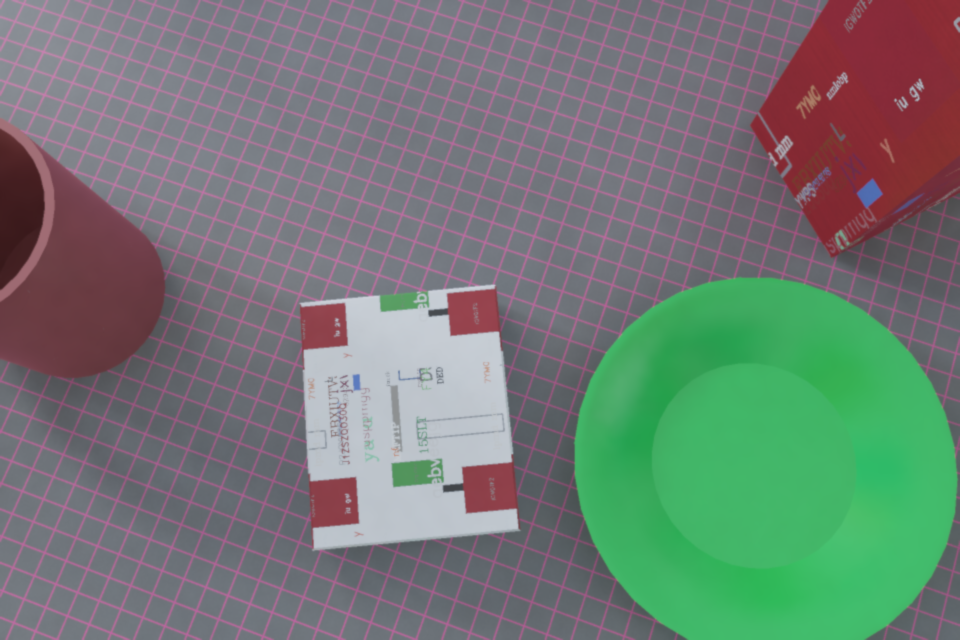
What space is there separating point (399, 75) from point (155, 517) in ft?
0.691

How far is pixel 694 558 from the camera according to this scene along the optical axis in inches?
14.00

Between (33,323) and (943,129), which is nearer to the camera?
(943,129)

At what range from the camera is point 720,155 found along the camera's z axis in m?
0.398

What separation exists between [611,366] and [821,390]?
0.086 m

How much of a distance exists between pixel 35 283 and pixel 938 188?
309 mm

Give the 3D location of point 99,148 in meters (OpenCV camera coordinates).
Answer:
(-0.164, -0.074, 0.403)

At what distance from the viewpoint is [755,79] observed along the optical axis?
40.5 centimetres

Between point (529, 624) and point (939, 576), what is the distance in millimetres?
159

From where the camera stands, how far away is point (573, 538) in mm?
364

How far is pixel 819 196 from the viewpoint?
0.371 m

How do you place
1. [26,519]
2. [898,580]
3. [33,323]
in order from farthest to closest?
[26,519] → [898,580] → [33,323]

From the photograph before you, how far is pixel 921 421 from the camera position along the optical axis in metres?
0.356

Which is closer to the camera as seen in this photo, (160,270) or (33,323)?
(33,323)

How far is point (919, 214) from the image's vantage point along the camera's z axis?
1.281ft

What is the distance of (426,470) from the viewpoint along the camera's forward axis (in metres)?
0.342

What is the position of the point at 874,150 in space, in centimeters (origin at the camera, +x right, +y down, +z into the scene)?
(13.5, -5.8, 32.0)

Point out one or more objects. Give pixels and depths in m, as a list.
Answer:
- box (407,418): 0.346 m
